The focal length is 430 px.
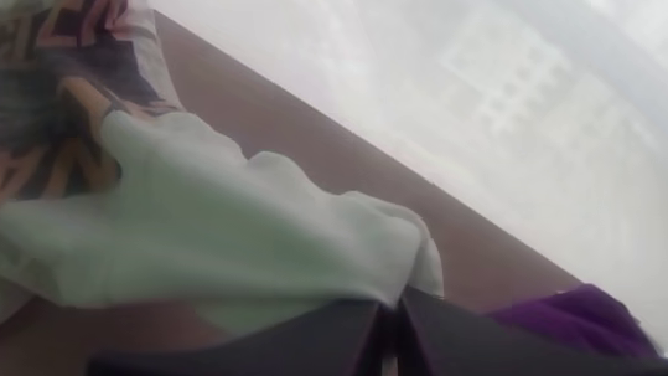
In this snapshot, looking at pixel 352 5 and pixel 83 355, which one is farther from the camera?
pixel 352 5

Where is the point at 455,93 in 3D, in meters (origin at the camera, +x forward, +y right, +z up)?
(0.535, 0.158, 0.125)

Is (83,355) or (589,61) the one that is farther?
(589,61)

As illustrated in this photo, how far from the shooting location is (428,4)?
486 mm

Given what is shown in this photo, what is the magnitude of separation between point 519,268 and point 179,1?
25.01 inches

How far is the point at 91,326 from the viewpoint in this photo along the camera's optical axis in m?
0.24

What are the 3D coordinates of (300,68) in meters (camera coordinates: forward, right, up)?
(0.590, -0.050, 0.169)

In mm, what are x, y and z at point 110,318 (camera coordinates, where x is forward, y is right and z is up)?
(252, -154, -87)

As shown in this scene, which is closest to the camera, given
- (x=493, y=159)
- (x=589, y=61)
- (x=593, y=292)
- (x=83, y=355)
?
(x=83, y=355)

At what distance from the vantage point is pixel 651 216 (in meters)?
0.48

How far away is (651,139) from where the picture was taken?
0.43 metres

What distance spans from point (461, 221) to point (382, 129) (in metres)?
0.23

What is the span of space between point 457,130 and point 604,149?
0.671 ft

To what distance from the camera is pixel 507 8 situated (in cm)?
44.6

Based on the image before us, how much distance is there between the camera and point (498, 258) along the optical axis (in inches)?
15.42

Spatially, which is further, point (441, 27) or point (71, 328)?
point (441, 27)

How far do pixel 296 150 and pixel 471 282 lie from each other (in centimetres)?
20.0

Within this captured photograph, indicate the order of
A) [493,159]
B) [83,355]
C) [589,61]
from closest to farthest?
[83,355], [589,61], [493,159]

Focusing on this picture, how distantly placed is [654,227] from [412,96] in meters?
0.41

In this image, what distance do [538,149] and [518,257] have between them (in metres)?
0.20

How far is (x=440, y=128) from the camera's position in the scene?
22.50 inches

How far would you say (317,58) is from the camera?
0.57 m

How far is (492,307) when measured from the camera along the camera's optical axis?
0.35 meters
